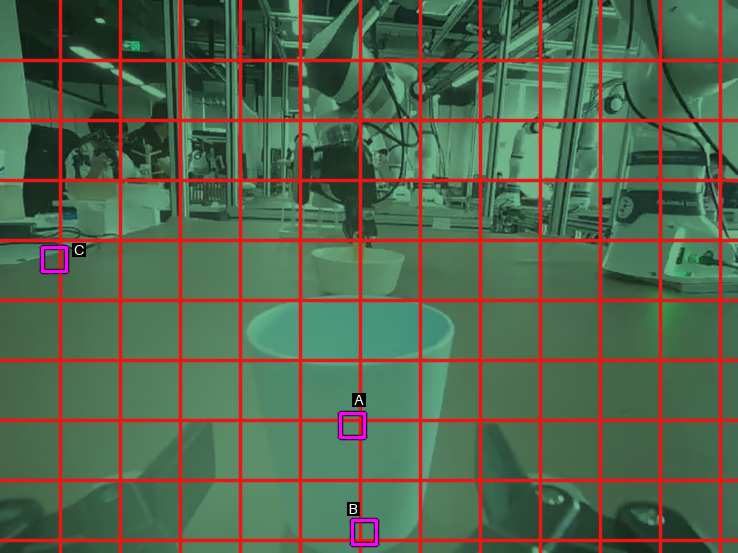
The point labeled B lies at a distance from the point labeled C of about 710 mm.
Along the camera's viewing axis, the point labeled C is 674 mm out.
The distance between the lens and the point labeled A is 146 mm.
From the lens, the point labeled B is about 165 mm away.
